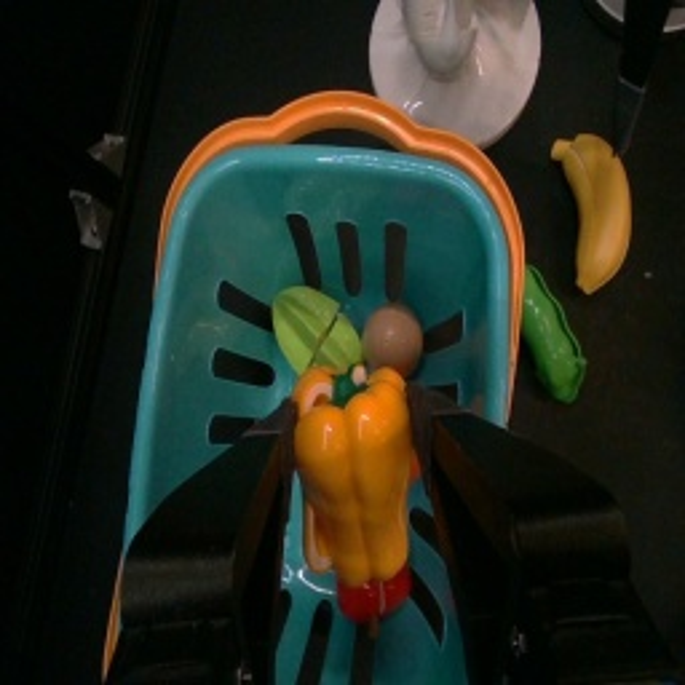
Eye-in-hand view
Operator: what depth is the surface at x=579, y=587 at
Reply in plain English.
Robot: 7.1 cm.
Operator: Estimate the true distance between the surface at x=156, y=603 and the surface at x=603, y=568. Reply in plain English.
Robot: I'd say 7.6 cm.
Operator: Depth reading at the surface at x=156, y=603? Reply in plain English.
Robot: The depth is 6.8 cm.
Operator: the camera and the surface at x=603, y=568 less than 6 cm apart?
Robot: No.
